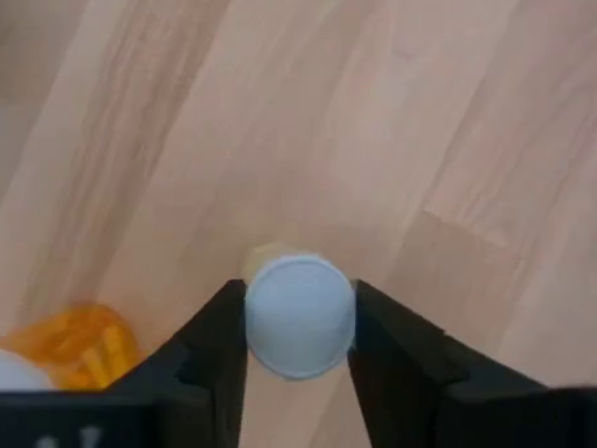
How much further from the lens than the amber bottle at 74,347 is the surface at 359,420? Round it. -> 0.04 meters
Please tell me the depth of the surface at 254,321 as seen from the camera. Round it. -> 0.09 meters
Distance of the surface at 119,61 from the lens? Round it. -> 0.14 meters
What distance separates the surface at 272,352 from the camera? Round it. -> 0.09 meters
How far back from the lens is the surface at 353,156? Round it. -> 0.15 meters
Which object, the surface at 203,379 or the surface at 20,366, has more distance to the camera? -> the surface at 20,366
